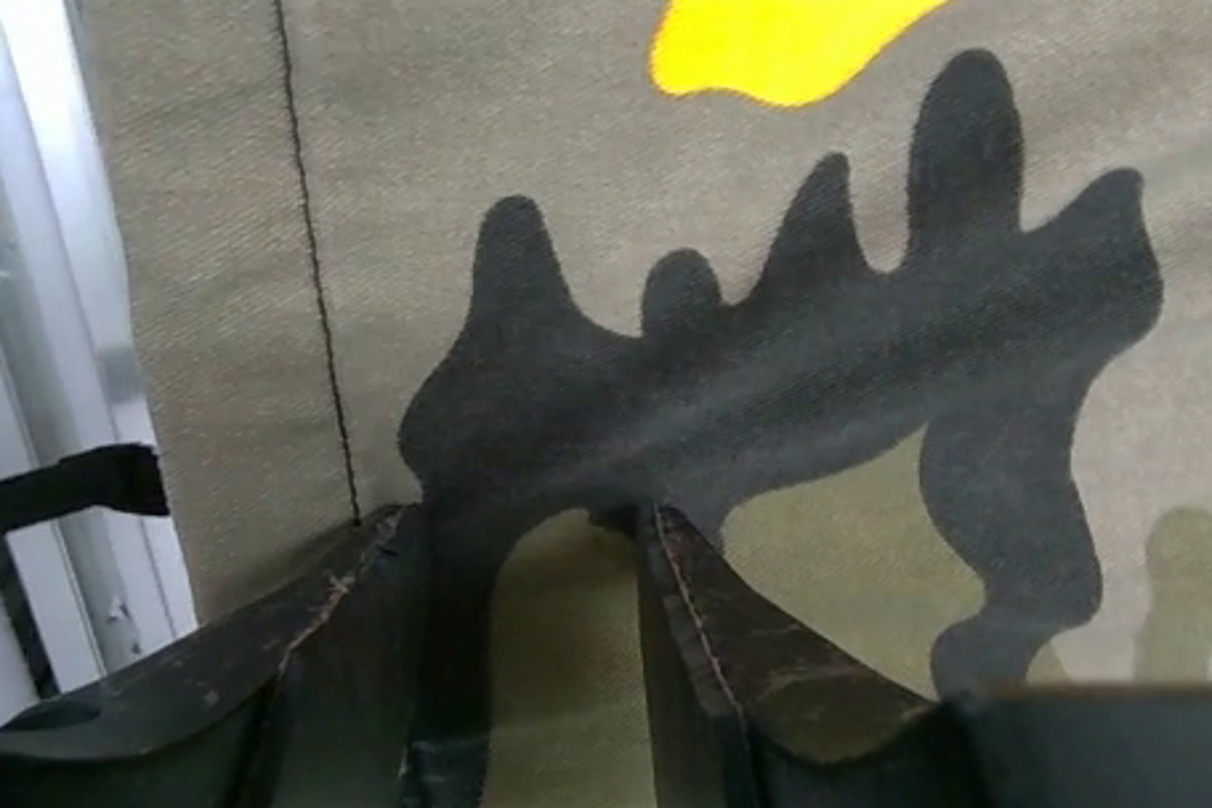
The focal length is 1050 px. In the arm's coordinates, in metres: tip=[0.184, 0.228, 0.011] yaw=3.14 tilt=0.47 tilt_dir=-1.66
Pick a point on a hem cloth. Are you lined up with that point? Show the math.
Hem cloth: at (527, 671)
Spot straight below the gripper: (524, 531)
Offset right in the image ≈ 0.000 m
Offset up in the image ≈ -0.026 m
Image right, in the arm's axes = (cos(yaw), sin(yaw)) = (cos(3.14), sin(3.14)) = (-1.000, 0.002)
Image up, in the arm's axes = (-sin(yaw), cos(yaw)) = (-0.002, -1.000)
Move = offset right * image right + offset up * image up = 0.000 * (-1.000, 0.002) + (-0.026) * (-0.002, -1.000) = (0.000, 0.026) m
Target = tip + move = (0.184, 0.228) + (0.000, 0.026) = (0.184, 0.254) m
Distance to move = sqrt(0.000^2 + 0.026^2) = 0.026 m
Lined up (within 0.02 m)? 0.026 >= 0.02, so no
